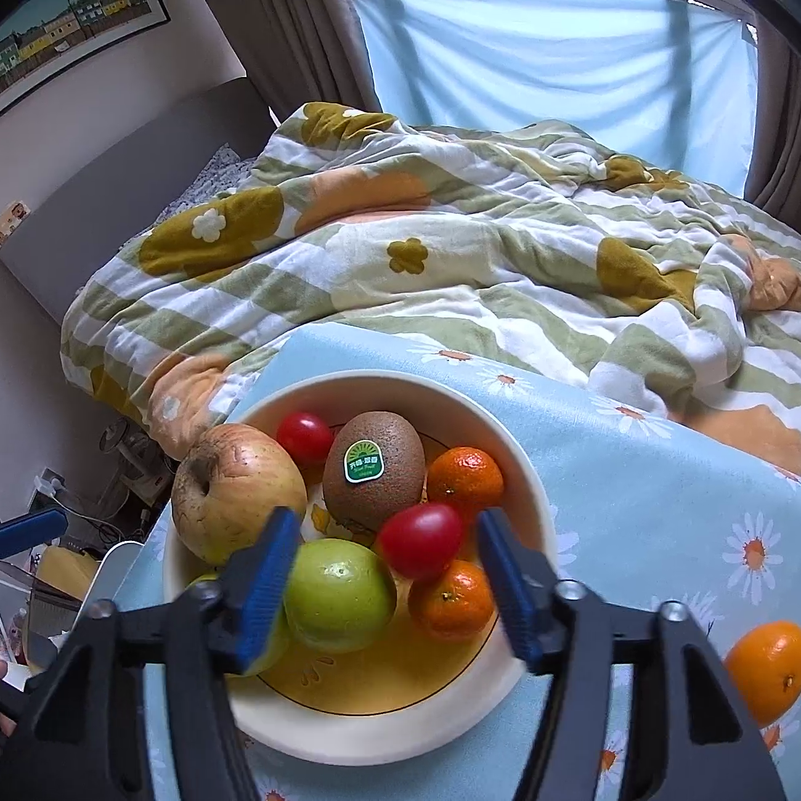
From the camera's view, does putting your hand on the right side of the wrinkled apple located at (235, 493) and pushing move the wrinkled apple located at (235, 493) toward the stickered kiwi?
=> no
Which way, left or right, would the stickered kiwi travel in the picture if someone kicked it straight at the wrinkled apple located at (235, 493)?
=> left
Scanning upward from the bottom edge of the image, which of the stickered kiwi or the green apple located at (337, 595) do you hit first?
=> the green apple
